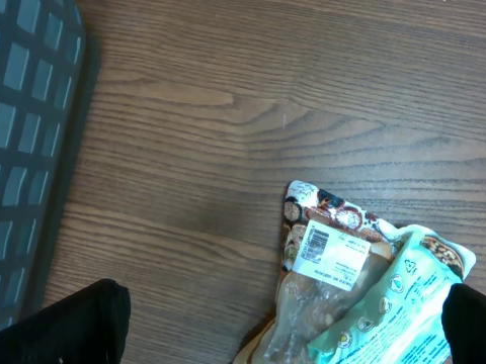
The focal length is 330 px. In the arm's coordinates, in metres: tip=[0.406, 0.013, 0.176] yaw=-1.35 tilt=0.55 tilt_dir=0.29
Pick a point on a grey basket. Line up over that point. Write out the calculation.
Grey basket: at (20, 35)
Going straight down, the gripper lands at: (289, 246)
Gap right in the picture ≈ -0.156 m
Gap up in the picture ≈ 0.125 m
Picture right, in the arm's axes = (cos(yaw), sin(yaw)) = (cos(-1.35), sin(-1.35)) = (0.219, -0.976)
Picture up, in the arm's axes = (-sin(yaw), cos(yaw)) = (0.976, 0.219)
Move = gap right × picture right + gap up × picture up = -0.156 × (0.219, -0.976) + 0.125 × (0.976, 0.219) = (0.088, 0.180) m
Goal = tip + move = (0.406, 0.013) + (0.088, 0.180) = (0.494, 0.193) m
Length of the move = √(0.088² + 0.180²) = 0.200 m
Lined up before the move (within 0.02 m)? 0.200 ≥ 0.02, so no
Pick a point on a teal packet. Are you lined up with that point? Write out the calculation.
Teal packet: at (387, 332)
Going straight down, the gripper lands at: (289, 246)
Gap right in the picture ≈ 0.068 m
Gap up in the picture ≈ -0.054 m
Picture right, in the arm's axes = (cos(yaw), sin(yaw)) = (cos(-1.35), sin(-1.35)) = (0.219, -0.976)
Picture up, in the arm's axes = (-sin(yaw), cos(yaw)) = (0.976, 0.219)
Move = gap right × picture right + gap up × picture up = 0.068 × (0.219, -0.976) + (-0.054) × (0.976, 0.219) = (-0.038, -0.078) m
Goal = tip + move = (0.406, 0.013) + (-0.038, -0.078) = (0.368, -0.065) m
Length of the move = √((-0.038)² + (-0.078)²) = 0.087 m
Lined up (within 0.02 m)? 0.087 ≥ 0.02, so no
